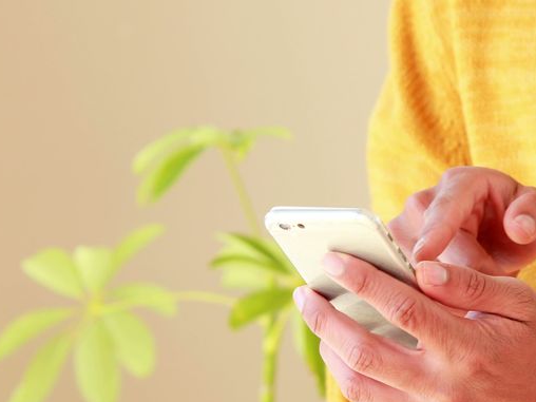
What is the distance between the camera and the green plant (centimeters)? -> Approximately 160cm.
